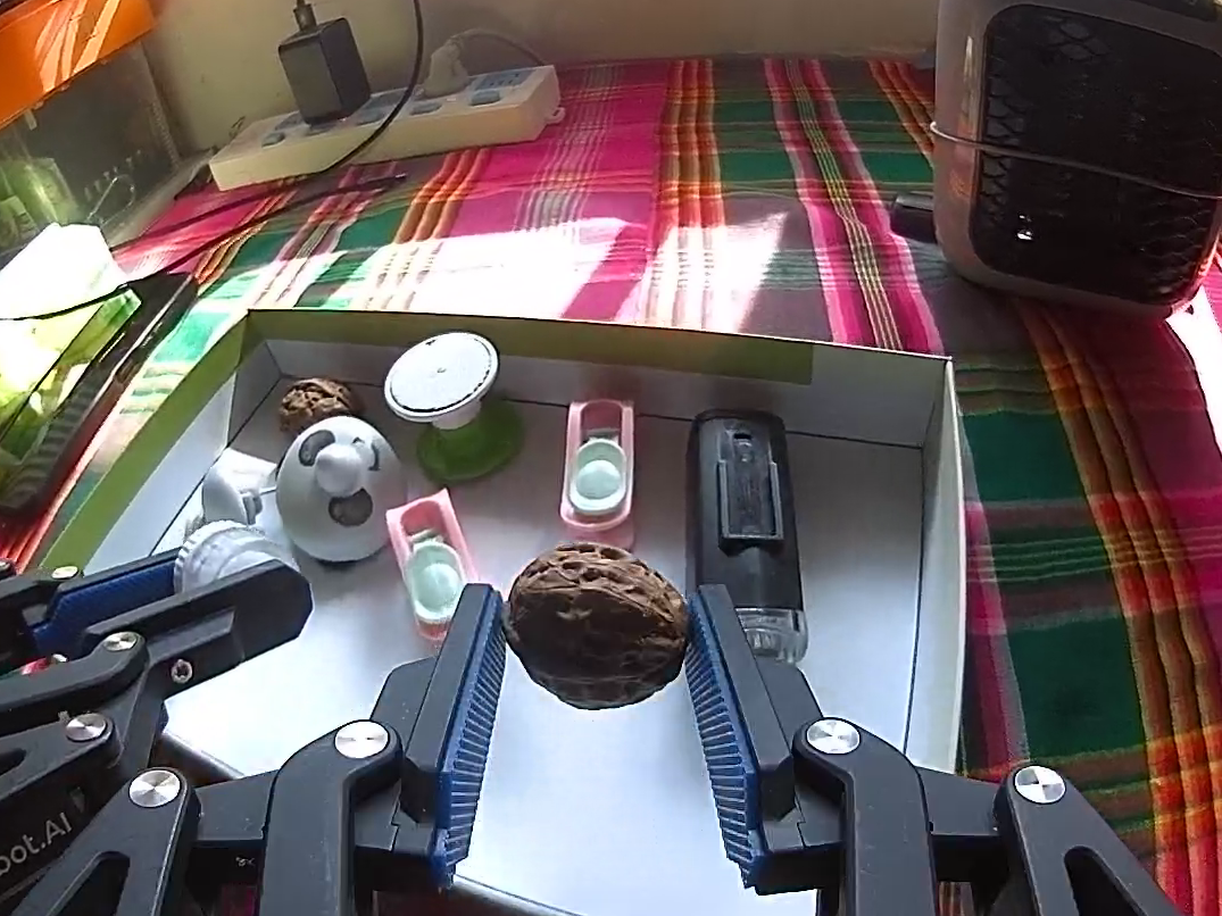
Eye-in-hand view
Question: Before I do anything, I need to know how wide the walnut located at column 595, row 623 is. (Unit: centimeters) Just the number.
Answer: 2.9

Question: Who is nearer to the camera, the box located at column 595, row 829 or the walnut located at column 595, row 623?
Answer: walnut

